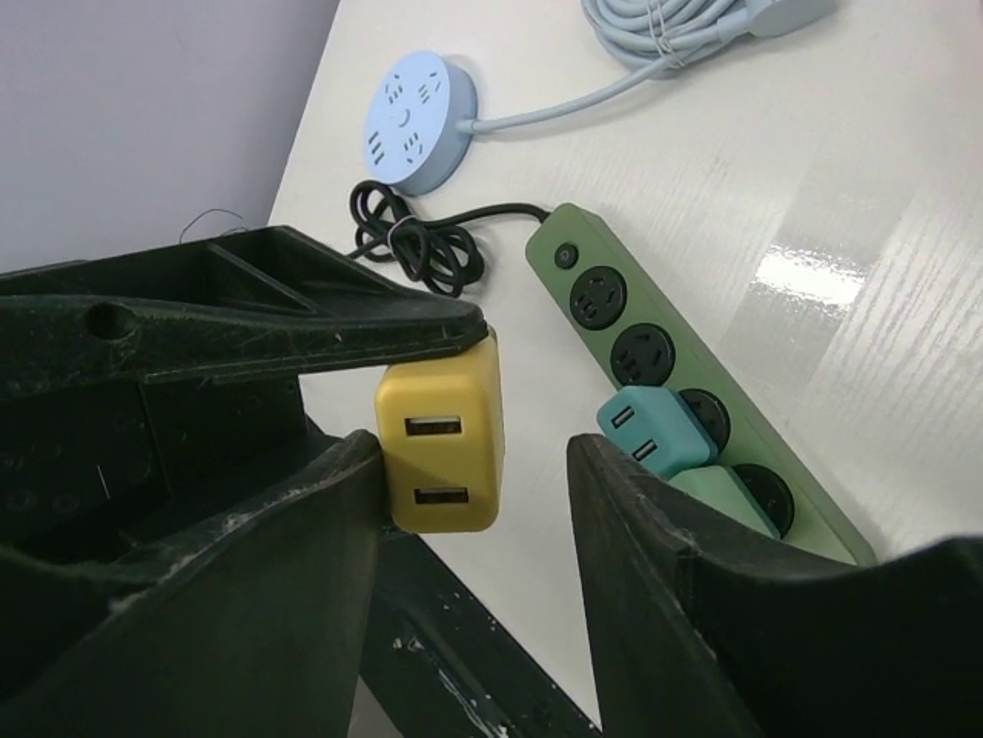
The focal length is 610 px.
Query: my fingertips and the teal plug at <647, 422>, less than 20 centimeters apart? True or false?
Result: True
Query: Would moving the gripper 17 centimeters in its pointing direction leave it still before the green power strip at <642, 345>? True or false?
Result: False
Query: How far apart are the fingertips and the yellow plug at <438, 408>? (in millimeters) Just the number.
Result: 23
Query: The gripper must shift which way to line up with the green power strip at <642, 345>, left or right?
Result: right
